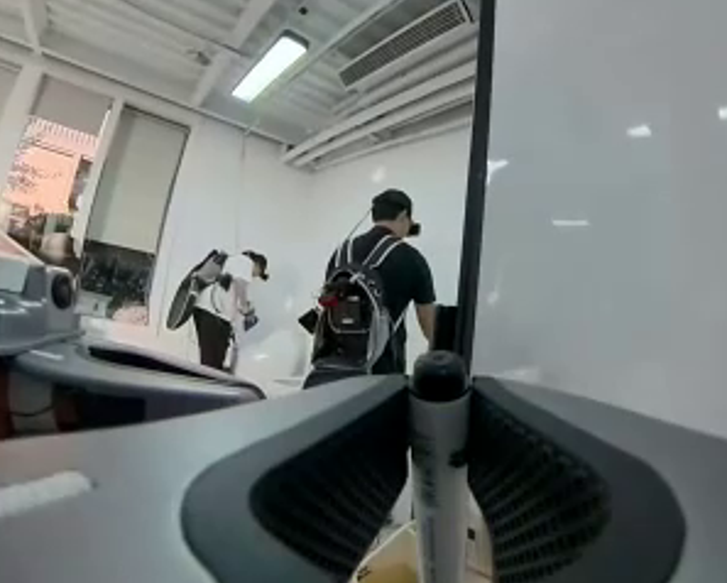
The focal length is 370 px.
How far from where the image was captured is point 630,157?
0.19m

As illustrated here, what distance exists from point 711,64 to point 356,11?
2.57m

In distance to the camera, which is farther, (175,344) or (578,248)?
(175,344)

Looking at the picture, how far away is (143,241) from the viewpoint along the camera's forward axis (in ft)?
13.47

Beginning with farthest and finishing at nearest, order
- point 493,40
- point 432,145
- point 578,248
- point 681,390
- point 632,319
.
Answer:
1. point 432,145
2. point 493,40
3. point 578,248
4. point 632,319
5. point 681,390

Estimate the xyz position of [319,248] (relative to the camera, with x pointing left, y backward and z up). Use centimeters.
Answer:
(50.7, -427.0, 47.6)

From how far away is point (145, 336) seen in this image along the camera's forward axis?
4139mm

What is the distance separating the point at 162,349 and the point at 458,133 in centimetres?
392.9

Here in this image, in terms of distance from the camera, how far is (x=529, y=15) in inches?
9.87

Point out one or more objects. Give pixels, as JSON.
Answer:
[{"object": "marker", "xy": [436, 520]}]

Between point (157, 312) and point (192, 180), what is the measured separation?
1559 millimetres

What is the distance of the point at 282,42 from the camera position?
6.939ft

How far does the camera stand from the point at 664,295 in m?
0.18

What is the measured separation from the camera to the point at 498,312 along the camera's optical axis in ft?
0.90

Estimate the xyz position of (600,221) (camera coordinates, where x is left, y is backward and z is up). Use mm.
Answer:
(-155, -208, 40)

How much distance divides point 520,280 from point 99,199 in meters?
4.71

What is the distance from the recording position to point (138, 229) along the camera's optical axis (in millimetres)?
4047

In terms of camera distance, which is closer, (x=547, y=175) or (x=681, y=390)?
(x=681, y=390)
